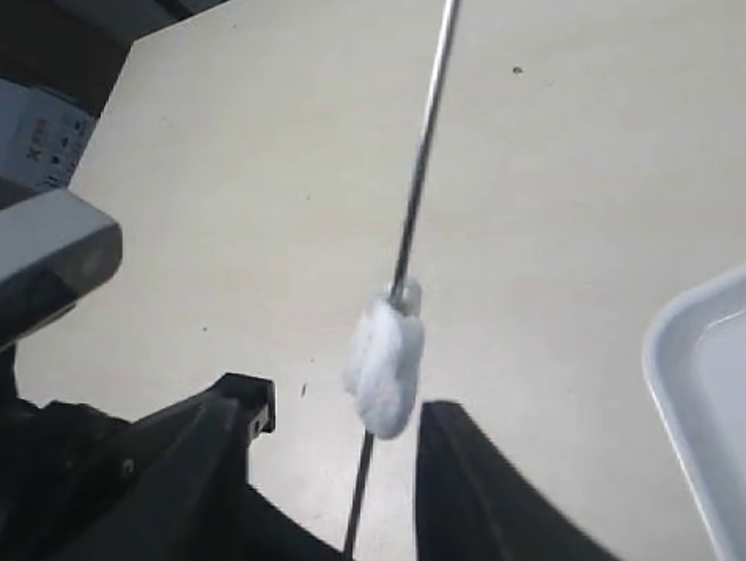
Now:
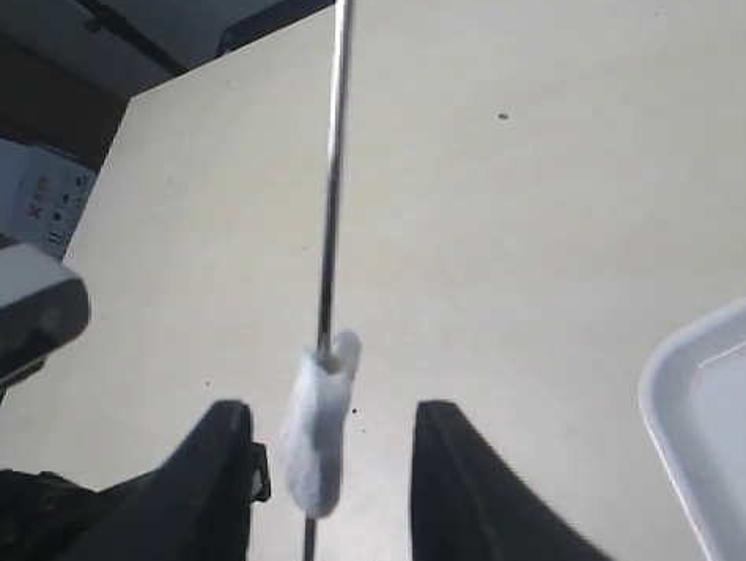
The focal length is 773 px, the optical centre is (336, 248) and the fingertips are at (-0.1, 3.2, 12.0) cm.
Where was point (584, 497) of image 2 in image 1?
[580, 452]
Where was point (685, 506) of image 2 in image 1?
[683, 465]
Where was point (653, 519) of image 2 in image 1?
[650, 476]
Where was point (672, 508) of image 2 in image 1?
[669, 465]
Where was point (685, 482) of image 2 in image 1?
[684, 442]
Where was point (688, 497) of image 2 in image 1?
[687, 456]
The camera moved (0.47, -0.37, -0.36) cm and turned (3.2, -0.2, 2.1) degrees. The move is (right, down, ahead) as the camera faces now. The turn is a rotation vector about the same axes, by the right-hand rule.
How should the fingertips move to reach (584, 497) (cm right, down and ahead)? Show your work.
In image 1: (580, 452)
Lens distortion: small, but the point shifts too little to triangulate reliably
Depth by eye ~ 35.0 cm
Right of the camera ~ 11.1 cm
Down from the camera ~ 11.1 cm
Offset = (right, down, depth) - fingertips = (11.1, 11.1, 35.0) - (-0.1, 3.2, 12.0) = (11.2, 7.9, 23.0) cm
Between the fingers? no
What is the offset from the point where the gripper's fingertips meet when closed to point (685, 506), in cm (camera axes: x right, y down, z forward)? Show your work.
In image 1: (683, 465)
Lens distortion: small
Without the rotation = (683, 465) rotated by (-3.2, 0.2, -2.1) degrees = (701, 499)
Shift in x = 701 - 685 = 16 px
Pixels from centre = 701 - 336 = 365 px
Depth = (focal length * move right - pixels from centre * move ahead) / shift = (773 * 0.47 - 365 * (-0.36)) / 16 = (363.31 - (-131.4)) / 16 = 494.71 / 16 = 30.9 cm
Right of the camera ~ 13.8 cm
Down from the camera ~ 10.2 cm
Offset = (right, down, depth) - fingertips = (13.8, 10.2, 30.9) - (-0.1, 3.2, 12.0) = (13.9, 7.0, 18.9) cm
Between the fingers? no
